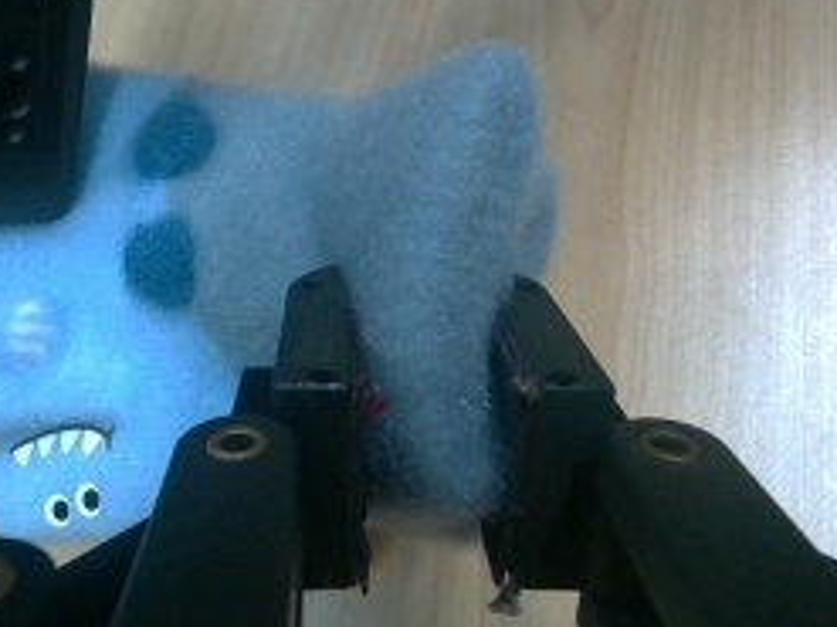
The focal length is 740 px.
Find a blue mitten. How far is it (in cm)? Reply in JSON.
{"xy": [59, 340], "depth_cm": 10.4}
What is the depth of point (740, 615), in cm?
5.1
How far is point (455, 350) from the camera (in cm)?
8.2
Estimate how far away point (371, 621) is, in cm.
16.1
